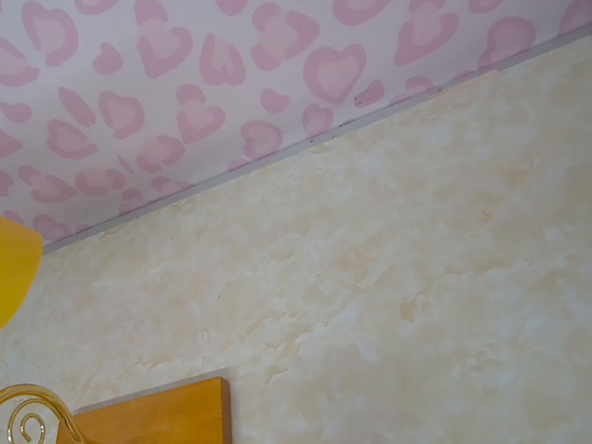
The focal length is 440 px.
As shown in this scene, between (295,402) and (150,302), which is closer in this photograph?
(295,402)

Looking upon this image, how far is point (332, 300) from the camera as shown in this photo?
17.48 inches

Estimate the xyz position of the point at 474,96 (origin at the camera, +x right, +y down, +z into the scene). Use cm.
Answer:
(19.2, -12.4, 53.1)

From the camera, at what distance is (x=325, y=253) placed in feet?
1.57

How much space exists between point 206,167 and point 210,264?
16.3 cm

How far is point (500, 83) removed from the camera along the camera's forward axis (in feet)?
1.74

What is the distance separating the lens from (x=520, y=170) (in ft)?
1.50

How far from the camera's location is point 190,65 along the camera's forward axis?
527 millimetres

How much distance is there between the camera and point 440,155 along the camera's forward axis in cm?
50.1

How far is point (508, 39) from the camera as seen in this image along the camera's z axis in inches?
21.87

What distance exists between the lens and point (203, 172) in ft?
2.10

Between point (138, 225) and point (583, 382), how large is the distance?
0.54m

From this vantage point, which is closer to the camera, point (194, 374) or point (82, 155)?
point (194, 374)

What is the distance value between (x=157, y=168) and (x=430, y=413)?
0.47m

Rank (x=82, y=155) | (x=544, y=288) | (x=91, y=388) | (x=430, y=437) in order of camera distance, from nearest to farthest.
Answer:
(x=430, y=437), (x=544, y=288), (x=91, y=388), (x=82, y=155)

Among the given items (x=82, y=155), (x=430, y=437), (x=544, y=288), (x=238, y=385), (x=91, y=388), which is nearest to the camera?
(x=430, y=437)

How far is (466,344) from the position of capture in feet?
1.24

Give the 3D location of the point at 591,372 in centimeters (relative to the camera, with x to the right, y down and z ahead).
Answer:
(21.7, 10.7, 33.9)

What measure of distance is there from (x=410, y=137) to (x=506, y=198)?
0.425 feet

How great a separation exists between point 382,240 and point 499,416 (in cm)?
18.9

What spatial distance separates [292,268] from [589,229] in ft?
0.88

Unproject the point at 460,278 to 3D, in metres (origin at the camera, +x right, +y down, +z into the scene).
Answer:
(0.147, 0.051, 0.414)

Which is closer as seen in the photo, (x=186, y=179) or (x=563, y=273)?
(x=563, y=273)
